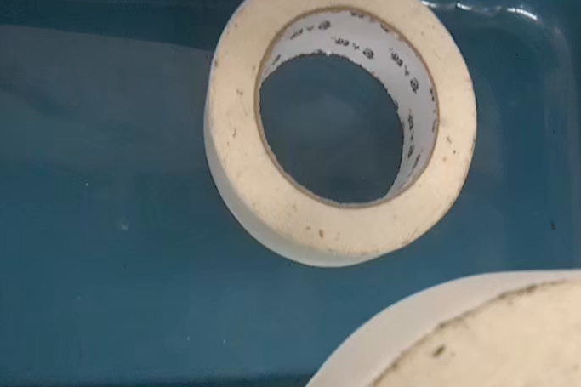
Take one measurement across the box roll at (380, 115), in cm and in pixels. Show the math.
Real span ≈ 11.5 cm
Edges: (204, 115), (476, 115)
Apparent span = 476 - 204 = 272 px
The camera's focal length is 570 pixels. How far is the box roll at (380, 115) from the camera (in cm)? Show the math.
Distance from the camera = focal length * real span / apparent span = 570 * 11.5 / 272 = 24.1 cm
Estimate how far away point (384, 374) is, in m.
0.078
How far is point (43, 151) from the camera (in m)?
0.243
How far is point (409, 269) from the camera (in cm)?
27.7
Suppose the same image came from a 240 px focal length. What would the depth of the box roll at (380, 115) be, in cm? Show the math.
Distance from the camera = focal length * real span / apparent span = 240 * 11.5 / 272 = 10.1 cm
